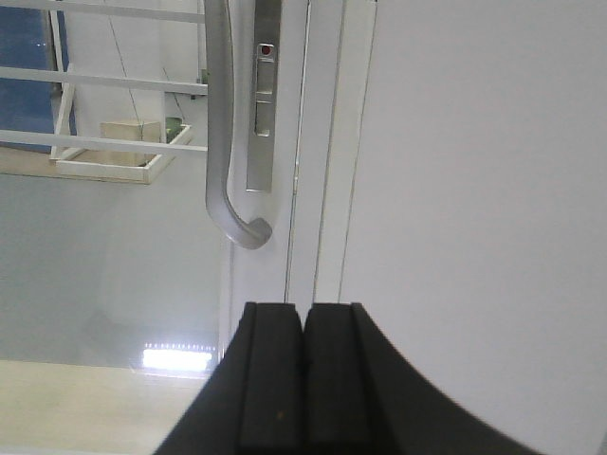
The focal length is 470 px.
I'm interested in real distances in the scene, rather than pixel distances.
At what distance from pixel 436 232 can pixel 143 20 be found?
1.283ft

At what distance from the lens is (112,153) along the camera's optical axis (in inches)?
20.28

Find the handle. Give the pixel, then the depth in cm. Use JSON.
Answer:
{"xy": [220, 143], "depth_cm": 44.1}

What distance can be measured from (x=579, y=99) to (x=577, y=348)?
1.056 feet

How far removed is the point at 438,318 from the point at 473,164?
202 mm

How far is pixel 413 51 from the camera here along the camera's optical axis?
48.3 centimetres

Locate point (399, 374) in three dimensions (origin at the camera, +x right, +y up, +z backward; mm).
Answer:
(17, -30, -86)

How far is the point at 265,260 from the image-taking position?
21.69 inches

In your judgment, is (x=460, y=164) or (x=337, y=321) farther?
(x=460, y=164)

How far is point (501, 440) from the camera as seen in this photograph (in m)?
0.069

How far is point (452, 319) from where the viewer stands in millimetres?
601

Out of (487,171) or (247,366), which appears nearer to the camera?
(247,366)

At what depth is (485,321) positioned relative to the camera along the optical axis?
60.2cm

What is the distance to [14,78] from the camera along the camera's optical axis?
480 mm

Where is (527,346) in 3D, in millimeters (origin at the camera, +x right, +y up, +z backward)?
(285, -176, -616)

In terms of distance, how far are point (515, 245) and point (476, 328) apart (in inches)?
4.69

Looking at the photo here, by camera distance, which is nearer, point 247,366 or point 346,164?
point 247,366

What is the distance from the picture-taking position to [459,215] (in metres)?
0.551
